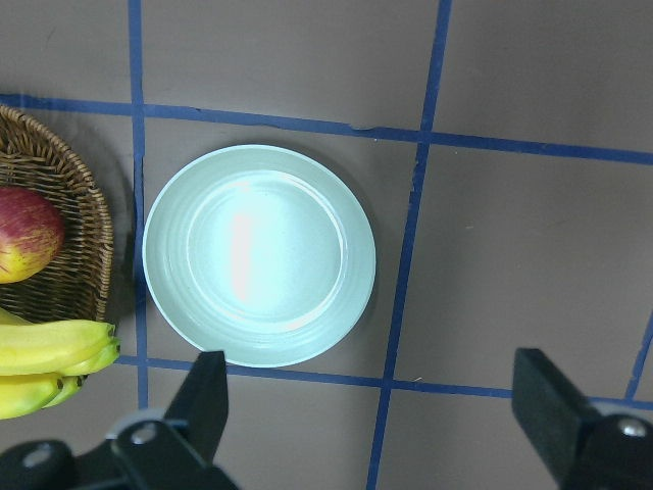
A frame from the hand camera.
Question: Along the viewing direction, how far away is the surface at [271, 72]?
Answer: 15.2 inches

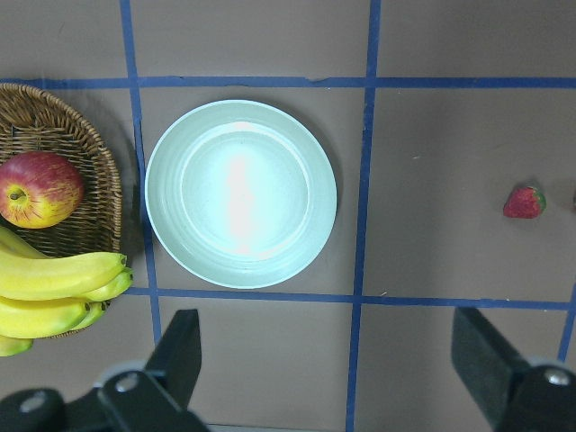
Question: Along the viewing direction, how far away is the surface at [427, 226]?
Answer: 17.8 inches

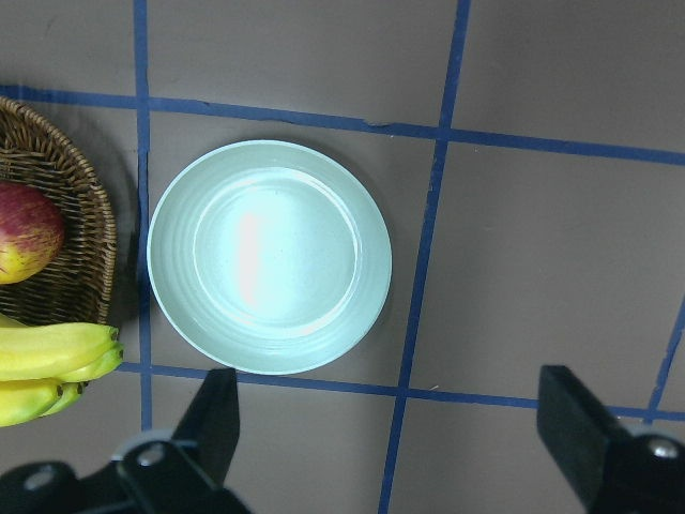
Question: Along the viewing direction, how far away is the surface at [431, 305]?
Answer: 17.5 inches

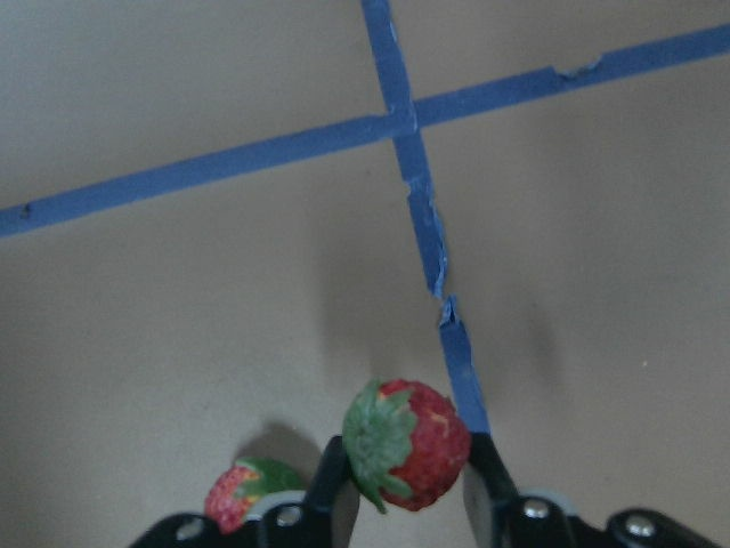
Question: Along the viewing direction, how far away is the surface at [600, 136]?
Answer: 7.1 inches

